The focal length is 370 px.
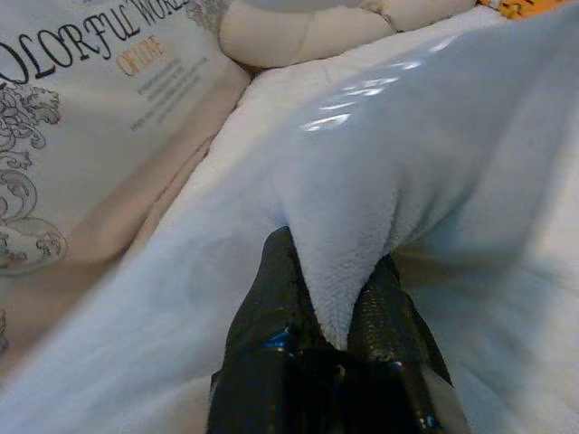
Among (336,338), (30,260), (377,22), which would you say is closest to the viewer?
(336,338)

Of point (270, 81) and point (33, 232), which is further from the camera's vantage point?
point (270, 81)

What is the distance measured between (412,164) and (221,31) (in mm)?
1163

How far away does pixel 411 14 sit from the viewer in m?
1.04

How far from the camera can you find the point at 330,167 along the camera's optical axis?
77mm

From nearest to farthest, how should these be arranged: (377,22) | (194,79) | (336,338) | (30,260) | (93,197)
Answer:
(336,338) → (30,260) → (93,197) → (194,79) → (377,22)

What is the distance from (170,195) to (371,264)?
2.066 ft

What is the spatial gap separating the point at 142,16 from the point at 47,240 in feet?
1.85

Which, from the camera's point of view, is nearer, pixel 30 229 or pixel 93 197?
pixel 30 229

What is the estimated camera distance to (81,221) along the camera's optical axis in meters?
0.52

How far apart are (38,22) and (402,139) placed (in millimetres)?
669

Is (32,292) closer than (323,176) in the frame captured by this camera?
No

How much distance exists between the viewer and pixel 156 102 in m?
0.74

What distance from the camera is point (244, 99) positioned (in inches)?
38.76

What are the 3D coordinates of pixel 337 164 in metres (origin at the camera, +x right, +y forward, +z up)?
(0.011, 0.077, 0.011)

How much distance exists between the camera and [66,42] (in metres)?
0.59

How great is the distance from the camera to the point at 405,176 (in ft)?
0.27

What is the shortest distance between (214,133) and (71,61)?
322mm

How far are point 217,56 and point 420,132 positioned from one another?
104.7cm

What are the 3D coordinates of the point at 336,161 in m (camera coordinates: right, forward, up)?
(0.011, 0.078, 0.012)

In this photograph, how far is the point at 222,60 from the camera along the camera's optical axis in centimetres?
104.0

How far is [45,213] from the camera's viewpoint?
47.7 centimetres

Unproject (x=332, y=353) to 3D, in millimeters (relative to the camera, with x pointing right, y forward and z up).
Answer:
(7, 58, -22)
